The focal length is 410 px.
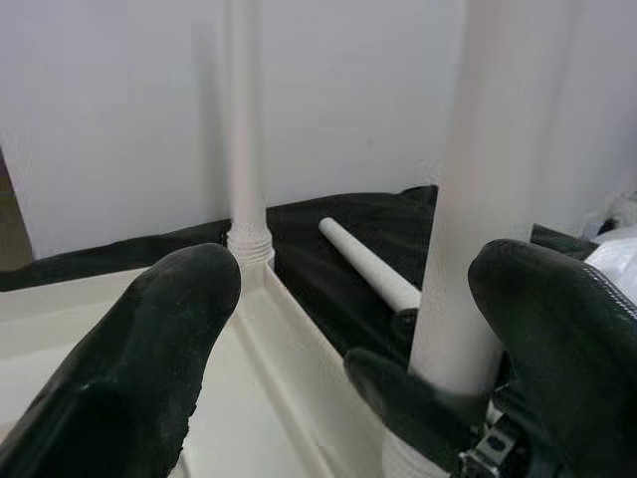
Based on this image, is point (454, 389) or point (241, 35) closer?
point (454, 389)

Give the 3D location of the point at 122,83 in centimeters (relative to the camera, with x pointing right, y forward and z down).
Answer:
(-20.2, 40.9, -15.6)

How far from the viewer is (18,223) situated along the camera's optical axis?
40.6cm

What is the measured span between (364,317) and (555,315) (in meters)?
0.31

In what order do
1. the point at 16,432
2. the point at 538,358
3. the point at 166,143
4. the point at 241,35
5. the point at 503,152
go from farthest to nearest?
1. the point at 166,143
2. the point at 241,35
3. the point at 503,152
4. the point at 538,358
5. the point at 16,432

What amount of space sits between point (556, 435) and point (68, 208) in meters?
0.47

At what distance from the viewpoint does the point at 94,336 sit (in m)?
0.06

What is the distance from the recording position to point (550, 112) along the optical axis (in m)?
0.13

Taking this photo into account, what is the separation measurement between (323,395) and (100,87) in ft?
1.19

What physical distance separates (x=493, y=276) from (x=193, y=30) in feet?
1.44

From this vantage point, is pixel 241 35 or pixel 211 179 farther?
pixel 211 179

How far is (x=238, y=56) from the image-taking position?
0.33 meters

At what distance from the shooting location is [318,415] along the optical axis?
0.25 metres

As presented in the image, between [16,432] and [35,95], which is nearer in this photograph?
[16,432]

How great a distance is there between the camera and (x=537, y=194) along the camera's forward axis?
13.7 centimetres

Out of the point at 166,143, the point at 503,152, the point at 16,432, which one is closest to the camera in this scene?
the point at 16,432

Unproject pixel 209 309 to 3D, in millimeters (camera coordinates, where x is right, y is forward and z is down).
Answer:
(-23, 83, 15)

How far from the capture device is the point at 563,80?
125 mm

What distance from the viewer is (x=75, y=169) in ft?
1.36

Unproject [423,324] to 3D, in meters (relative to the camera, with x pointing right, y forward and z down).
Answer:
(0.042, 0.167, 0.036)

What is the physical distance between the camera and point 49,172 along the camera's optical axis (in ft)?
1.33

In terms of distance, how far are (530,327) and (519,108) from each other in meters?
0.08

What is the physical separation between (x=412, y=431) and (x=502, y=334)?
0.290 ft
